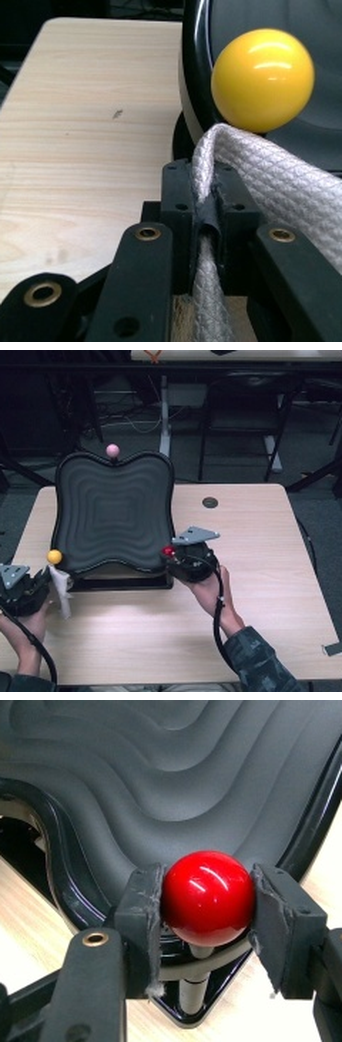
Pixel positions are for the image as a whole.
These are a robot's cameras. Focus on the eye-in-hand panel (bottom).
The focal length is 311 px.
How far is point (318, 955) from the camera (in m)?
0.072
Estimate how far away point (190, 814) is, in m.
0.169
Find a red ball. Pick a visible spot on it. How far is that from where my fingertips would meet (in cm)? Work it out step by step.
Where the fingertips would meet: pixel (204, 888), depth ~ 11.2 cm
Red ball: pixel (207, 897), depth ~ 8.9 cm
Ahead = object depth - fingertip depth = 8.9 - 11.2 = -2.3 cm
Right of the fingertips ~ -0.1 cm
Down from the fingertips ~ 0.1 cm
Total distance = sqrt(ahead**2 + right**2 + down**2) = sqrt((-2.3)**2 + (-0.1)**2 + 0.1**2) = 2.3 cm
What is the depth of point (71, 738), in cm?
20.7
